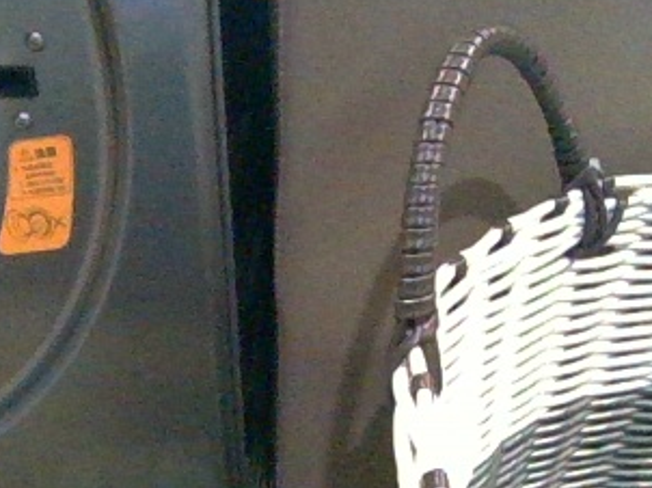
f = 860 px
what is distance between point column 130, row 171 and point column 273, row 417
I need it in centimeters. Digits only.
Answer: 20.1
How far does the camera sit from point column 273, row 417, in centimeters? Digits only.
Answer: 52.7
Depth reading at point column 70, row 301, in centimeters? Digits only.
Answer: 43.2
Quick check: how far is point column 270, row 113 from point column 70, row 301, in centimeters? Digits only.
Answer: 14.0
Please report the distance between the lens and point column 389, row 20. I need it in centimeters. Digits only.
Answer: 38.7
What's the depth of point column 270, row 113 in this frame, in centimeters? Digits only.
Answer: 43.6
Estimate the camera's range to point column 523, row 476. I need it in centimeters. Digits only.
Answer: 44.4
